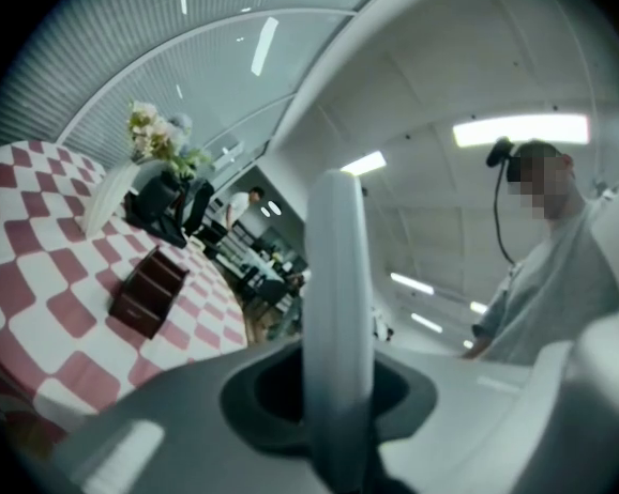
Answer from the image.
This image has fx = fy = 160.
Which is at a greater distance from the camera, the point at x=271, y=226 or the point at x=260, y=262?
point at x=271, y=226
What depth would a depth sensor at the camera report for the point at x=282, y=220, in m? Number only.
5.2
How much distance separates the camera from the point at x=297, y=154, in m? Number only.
3.9
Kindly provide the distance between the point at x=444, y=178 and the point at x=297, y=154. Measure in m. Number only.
3.4
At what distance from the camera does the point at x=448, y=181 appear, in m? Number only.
2.0
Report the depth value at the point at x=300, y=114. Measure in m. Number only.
2.3
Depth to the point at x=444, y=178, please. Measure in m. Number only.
2.0
